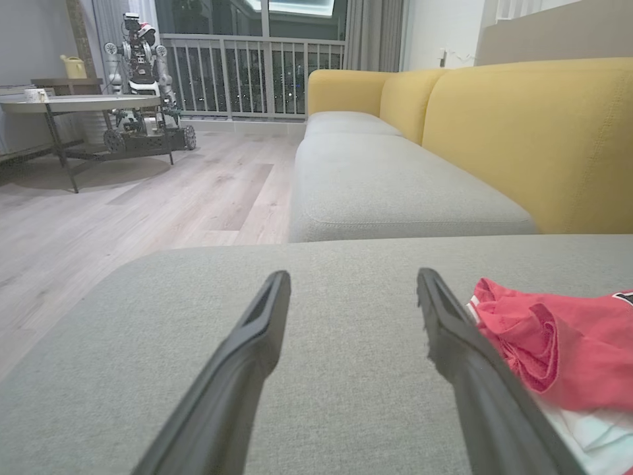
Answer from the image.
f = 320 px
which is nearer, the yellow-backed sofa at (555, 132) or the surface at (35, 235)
The yellow-backed sofa at (555, 132)
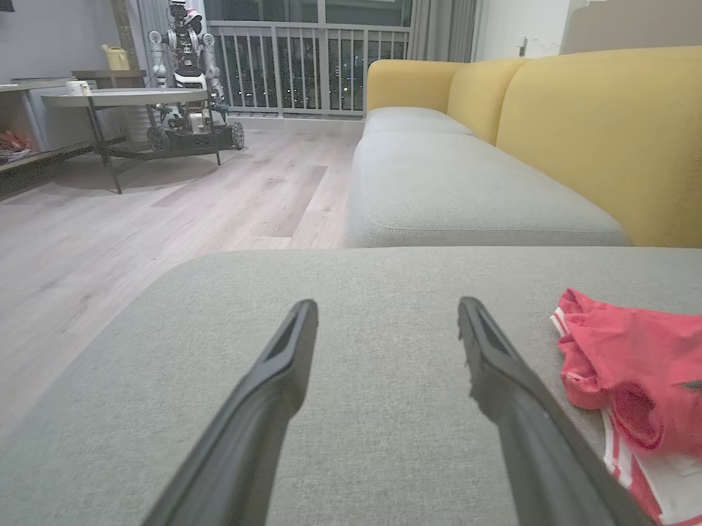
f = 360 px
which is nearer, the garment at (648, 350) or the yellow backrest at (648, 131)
The garment
